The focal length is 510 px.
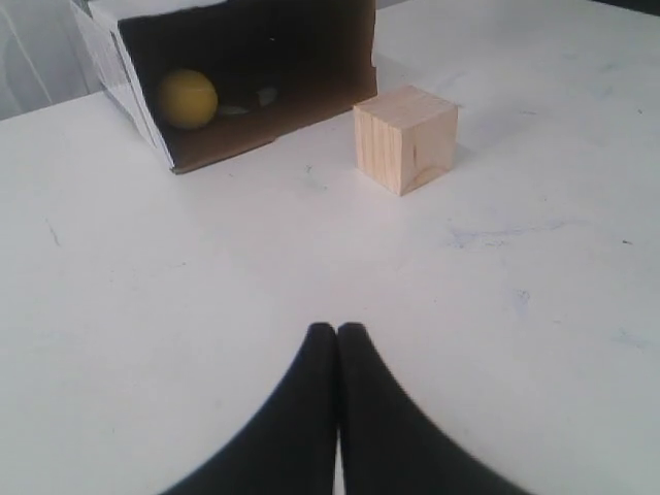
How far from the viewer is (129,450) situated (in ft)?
0.860

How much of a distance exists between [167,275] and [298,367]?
0.952 ft

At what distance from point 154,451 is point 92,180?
0.289 meters

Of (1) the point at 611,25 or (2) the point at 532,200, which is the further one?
(1) the point at 611,25

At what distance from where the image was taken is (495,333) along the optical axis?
303 millimetres

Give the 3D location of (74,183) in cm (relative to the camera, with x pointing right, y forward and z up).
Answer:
(-23.3, 46.9, 3.8)

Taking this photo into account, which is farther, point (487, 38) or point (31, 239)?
point (487, 38)

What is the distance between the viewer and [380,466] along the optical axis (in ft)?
0.211

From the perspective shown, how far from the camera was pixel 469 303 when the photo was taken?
32.3 centimetres

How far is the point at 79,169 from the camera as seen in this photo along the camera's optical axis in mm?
487

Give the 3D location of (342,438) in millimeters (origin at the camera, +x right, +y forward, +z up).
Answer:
(3, 93, -39)

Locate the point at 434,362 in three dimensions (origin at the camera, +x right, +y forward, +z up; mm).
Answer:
(60, 290, -79)

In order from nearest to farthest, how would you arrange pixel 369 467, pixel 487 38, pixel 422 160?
pixel 369 467 < pixel 422 160 < pixel 487 38

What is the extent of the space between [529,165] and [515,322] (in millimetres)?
182

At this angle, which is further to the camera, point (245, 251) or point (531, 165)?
point (531, 165)

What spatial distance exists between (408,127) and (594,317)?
0.179 metres

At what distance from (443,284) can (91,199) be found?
0.310 m

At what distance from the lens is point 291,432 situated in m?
0.073

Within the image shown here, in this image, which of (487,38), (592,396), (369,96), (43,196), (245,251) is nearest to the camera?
(592,396)

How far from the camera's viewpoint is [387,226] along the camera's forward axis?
15.31 inches

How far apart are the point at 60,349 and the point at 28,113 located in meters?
0.390

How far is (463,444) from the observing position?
252 mm

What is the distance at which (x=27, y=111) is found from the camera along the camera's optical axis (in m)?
0.656
